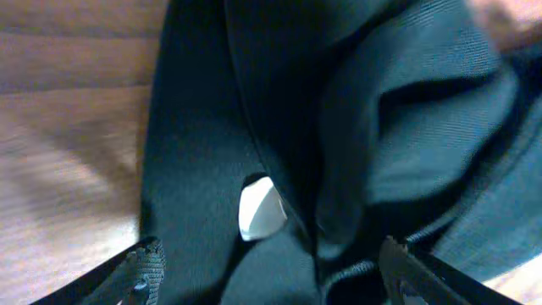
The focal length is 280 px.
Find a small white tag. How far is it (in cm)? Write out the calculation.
Location: (261, 208)
Opposite edges: (239, 212), (284, 204)
Size in the image = √((284 − 239)² + (212 − 204)²) = 46 px
True size ≈ 1.9 cm
Distance = focal length × true size / size in the image = 280 × 1.9 / 46 = 11.6 cm
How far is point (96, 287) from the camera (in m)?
0.061
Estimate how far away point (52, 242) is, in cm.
9.8
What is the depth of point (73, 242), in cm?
10.0
